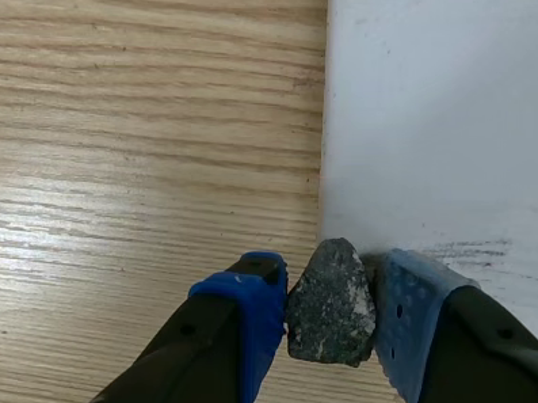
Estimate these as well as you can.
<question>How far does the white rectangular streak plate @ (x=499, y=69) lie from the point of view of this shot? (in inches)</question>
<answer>approximately 3.7 in</answer>
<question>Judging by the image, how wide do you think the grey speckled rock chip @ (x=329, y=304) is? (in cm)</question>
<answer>approximately 2.1 cm</answer>
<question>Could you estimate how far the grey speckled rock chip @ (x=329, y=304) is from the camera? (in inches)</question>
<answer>approximately 5.0 in</answer>
